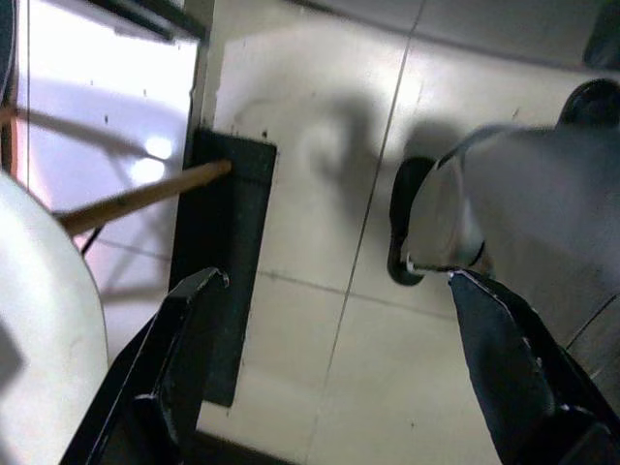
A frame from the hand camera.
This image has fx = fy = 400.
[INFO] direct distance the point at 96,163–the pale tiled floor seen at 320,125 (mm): 356
